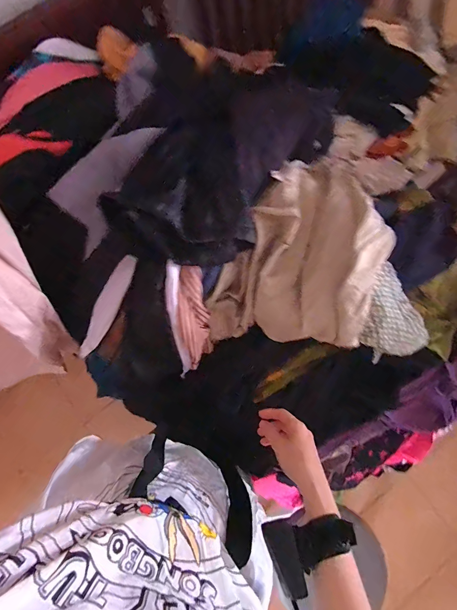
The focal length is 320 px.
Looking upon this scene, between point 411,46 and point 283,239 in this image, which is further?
point 411,46

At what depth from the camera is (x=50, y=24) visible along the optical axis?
0.706m

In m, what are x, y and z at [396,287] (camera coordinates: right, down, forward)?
(0.299, -0.030, 0.578)

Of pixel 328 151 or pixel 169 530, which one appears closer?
pixel 169 530

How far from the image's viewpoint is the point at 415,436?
32.55 inches

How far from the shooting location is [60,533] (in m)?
0.244

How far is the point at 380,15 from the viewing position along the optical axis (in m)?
0.993

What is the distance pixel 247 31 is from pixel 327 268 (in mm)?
875

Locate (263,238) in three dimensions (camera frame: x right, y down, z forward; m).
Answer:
(0.057, -0.108, 0.527)

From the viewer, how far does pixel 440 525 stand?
48.73 inches

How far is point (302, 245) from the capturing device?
543 mm

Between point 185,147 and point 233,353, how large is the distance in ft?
1.239

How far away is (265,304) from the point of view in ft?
1.796

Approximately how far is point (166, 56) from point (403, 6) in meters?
0.708

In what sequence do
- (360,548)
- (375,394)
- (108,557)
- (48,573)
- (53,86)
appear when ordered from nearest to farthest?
(48,573) < (108,557) < (53,86) < (375,394) < (360,548)

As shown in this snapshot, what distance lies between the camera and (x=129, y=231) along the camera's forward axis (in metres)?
0.525

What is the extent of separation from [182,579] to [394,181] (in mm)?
918

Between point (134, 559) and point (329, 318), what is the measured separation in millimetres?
394

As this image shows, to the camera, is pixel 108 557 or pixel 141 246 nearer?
pixel 108 557

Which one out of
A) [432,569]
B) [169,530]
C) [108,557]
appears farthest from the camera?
[432,569]

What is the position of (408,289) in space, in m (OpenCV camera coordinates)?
(0.372, -0.032, 0.671)

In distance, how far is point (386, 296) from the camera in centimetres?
55.6

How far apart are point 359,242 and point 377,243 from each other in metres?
0.040
